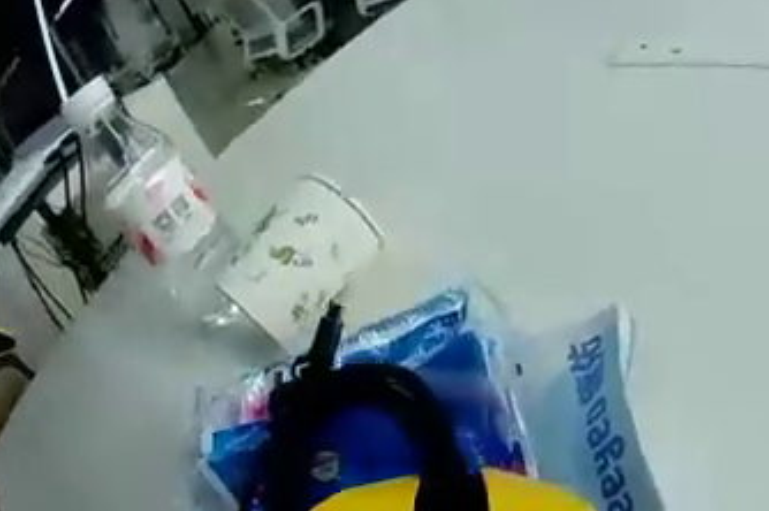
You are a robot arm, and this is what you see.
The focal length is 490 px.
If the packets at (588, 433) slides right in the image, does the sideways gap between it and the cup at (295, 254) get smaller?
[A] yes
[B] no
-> [B]
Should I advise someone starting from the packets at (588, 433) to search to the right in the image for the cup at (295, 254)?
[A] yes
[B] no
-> [B]
